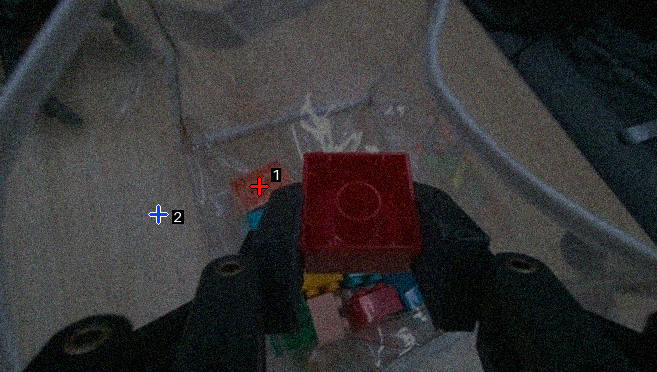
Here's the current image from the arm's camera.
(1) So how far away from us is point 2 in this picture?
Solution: Close to 278 mm.
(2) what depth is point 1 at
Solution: Around 278 mm.
